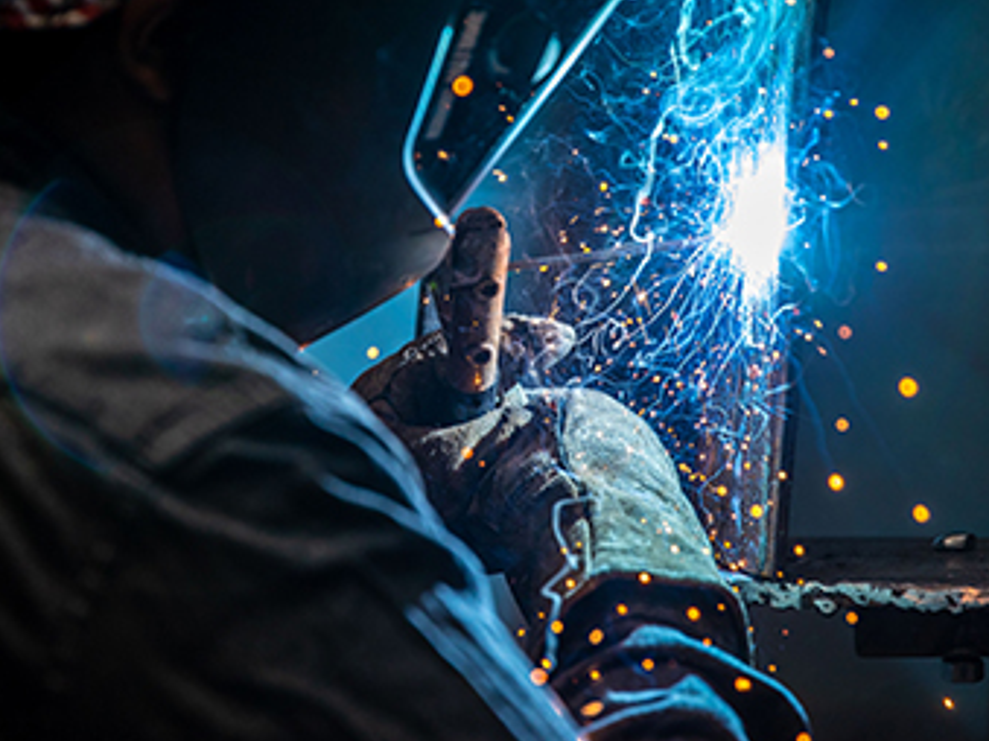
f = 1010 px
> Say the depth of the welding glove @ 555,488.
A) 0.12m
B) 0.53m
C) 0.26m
B)
